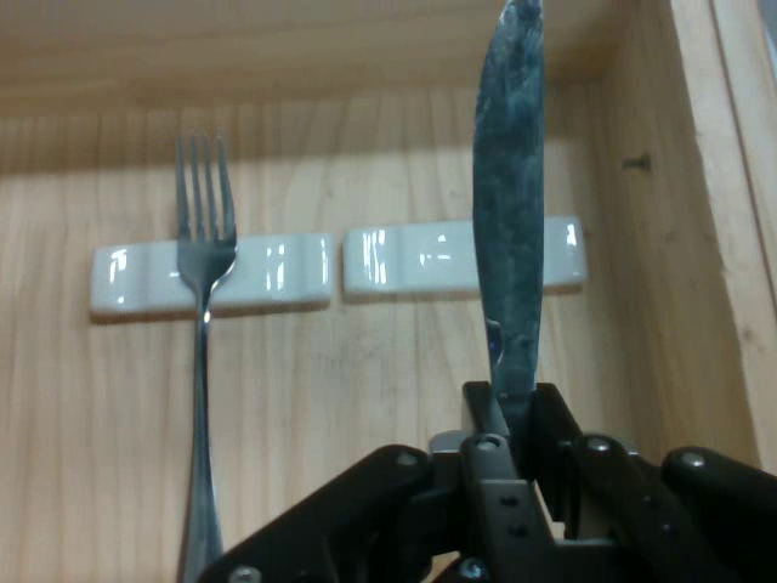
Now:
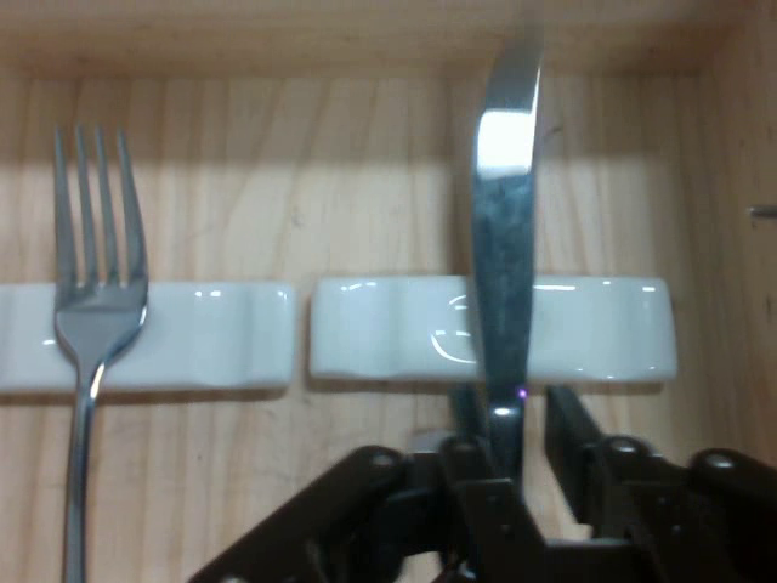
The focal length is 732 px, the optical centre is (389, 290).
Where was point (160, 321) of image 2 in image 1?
[245, 261]
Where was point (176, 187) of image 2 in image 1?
[249, 176]
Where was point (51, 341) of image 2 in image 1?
[176, 276]
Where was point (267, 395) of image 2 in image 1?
[317, 307]
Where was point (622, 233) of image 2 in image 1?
[552, 190]
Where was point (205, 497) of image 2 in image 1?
[280, 374]
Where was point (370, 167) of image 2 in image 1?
[379, 155]
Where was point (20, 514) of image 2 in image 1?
[160, 389]
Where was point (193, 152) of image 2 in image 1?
[258, 152]
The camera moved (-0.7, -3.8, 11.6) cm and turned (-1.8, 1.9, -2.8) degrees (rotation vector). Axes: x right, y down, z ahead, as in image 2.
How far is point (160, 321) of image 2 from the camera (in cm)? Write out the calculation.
Same point in image 1: (245, 261)
Lens distortion: small
Without the rotation = (245, 261) rotated by (1.8, -1.9, 2.8) degrees = (221, 230)
Parallax in y = 230 − 321 = -91 px
Pixels from centre = 230 − 290 = -60 px
Depth = (focal length × move down − pixels from centre × move ahead) ÷ parallax = (732 × (-3.8) − (-60) × 11.6) ÷ (-91) = (-2781.6 − (-696)) ÷ (-91) = -2085.6 ÷ (-91) = 22.9 cm
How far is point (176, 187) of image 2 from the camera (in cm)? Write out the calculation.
Same point in image 1: (249, 176)
Lens distortion: small
Without the rotation = (249, 176) rotated by (1.8, -1.9, 2.8) degrees = (229, 144)
Parallax in x = 229 − 176 = 53 px
Pixels from centre = 229 − 389 = -160 px
Depth = (focal length × move right − pixels from centre × move ahead) ÷ parallax = (732 × (-0.7) − (-160) × 11.6) ÷ 53 = (-512.4 − (-1856)) ÷ 53 = 1343.6 ÷ 53 = 25.4 cm
